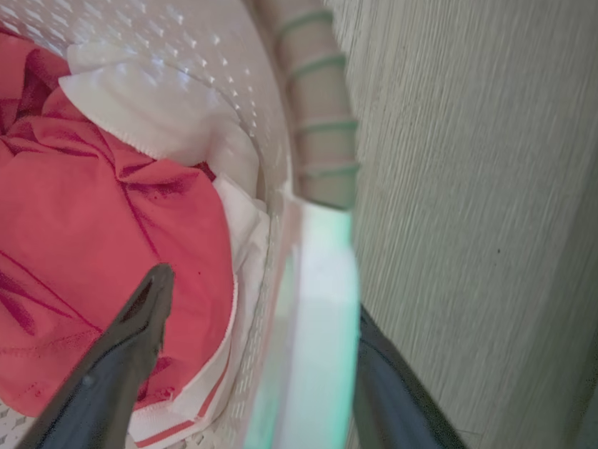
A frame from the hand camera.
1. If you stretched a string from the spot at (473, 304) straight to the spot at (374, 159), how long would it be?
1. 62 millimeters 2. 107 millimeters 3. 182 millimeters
2
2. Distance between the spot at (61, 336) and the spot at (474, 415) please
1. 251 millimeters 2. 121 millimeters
1
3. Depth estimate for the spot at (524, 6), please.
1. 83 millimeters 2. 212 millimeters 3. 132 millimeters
2
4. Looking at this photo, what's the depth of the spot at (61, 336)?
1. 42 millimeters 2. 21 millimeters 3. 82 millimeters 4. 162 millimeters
4
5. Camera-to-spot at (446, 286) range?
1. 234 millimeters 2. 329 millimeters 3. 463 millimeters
1
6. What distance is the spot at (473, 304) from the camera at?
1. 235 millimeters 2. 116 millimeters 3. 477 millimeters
1
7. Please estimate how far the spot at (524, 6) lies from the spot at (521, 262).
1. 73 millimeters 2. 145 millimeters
2
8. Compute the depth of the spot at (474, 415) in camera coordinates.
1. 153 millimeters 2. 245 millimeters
2
